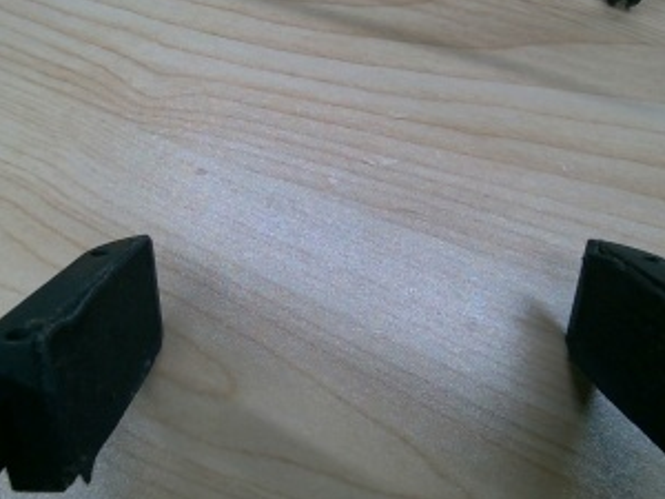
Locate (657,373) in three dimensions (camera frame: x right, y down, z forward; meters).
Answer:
(0.047, 0.018, 0.071)

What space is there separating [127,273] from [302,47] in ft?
0.290

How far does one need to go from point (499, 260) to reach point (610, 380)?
1.39 inches

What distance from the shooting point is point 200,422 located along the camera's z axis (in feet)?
0.302

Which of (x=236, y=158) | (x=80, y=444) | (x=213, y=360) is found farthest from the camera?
(x=236, y=158)

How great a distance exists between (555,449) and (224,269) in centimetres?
7.5

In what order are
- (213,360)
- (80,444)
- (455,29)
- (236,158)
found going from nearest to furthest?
1. (80,444)
2. (213,360)
3. (236,158)
4. (455,29)

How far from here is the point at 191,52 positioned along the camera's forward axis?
0.135 metres

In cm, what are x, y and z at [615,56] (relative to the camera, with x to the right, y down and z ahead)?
(8.0, -5.5, 13.7)

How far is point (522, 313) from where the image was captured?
103 mm

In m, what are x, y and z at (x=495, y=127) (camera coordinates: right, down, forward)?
(0.042, -0.032, 0.125)

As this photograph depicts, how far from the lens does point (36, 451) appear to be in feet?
0.195

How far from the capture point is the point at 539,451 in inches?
3.60

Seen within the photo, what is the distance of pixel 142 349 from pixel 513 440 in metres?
0.070

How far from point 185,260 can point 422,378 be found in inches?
2.24

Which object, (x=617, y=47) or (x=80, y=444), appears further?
(x=617, y=47)

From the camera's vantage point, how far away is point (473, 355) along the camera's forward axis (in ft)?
0.325

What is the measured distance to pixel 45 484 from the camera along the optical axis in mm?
61

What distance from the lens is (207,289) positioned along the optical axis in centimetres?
10.4

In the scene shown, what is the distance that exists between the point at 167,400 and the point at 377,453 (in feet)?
0.138

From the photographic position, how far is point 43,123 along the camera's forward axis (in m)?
0.123

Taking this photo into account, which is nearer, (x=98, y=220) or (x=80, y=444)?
(x=80, y=444)
